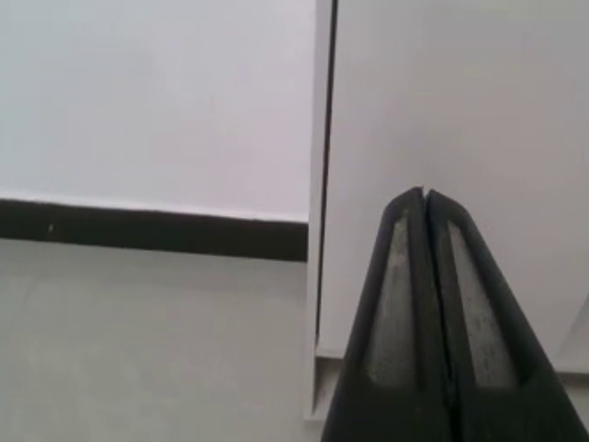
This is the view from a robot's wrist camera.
Point (460, 155): more than 10 centimeters from the lens or not?
Yes.
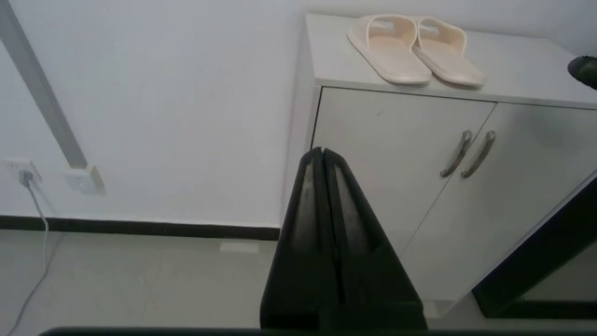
Point (507, 131): more than 20 centimeters from the lens or not?
Yes.
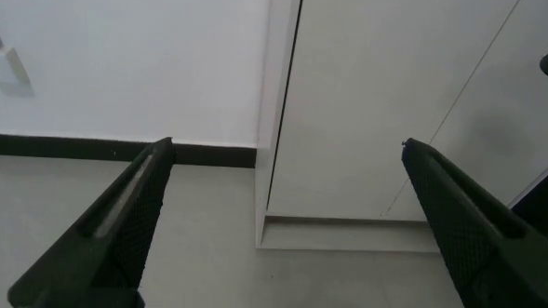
Point (154, 20): more than 30 centimeters from the lens or not?
Yes.
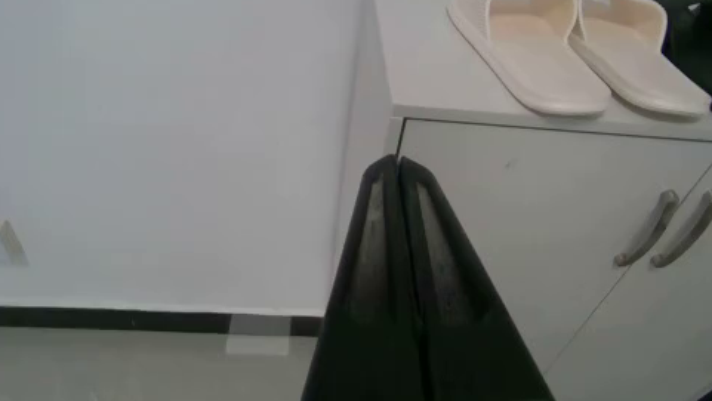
Point (6, 99): more than 100 centimeters from the lens or not?
No.
